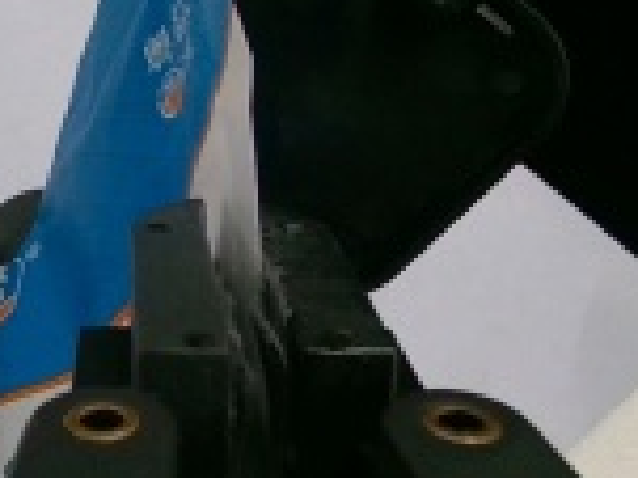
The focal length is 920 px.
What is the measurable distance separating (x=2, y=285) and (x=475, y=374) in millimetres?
240

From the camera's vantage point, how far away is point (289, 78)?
0.187m

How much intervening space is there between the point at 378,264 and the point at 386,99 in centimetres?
3.5

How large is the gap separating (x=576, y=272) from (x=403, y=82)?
0.294 meters

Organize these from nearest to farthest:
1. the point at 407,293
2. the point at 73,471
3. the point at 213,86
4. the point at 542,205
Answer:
1. the point at 73,471
2. the point at 213,86
3. the point at 407,293
4. the point at 542,205

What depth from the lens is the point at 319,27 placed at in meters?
0.183

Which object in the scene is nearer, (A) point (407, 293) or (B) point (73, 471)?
(B) point (73, 471)

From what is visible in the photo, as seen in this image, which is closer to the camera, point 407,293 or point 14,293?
point 14,293

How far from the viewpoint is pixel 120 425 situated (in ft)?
0.242

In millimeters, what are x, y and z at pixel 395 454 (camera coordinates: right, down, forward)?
(6, 17, 74)

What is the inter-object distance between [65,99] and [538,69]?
0.195m

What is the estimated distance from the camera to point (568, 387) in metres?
0.402

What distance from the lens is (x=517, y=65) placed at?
18.2 cm

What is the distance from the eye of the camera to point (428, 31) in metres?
0.182

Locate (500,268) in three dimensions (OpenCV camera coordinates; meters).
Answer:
(0.076, 0.013, 0.423)

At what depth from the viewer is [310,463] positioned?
84mm

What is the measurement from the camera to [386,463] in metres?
0.075

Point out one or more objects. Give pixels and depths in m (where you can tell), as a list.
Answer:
- blue-and-white pouch [133, 116]
- black case [386, 57]: 0.184 m
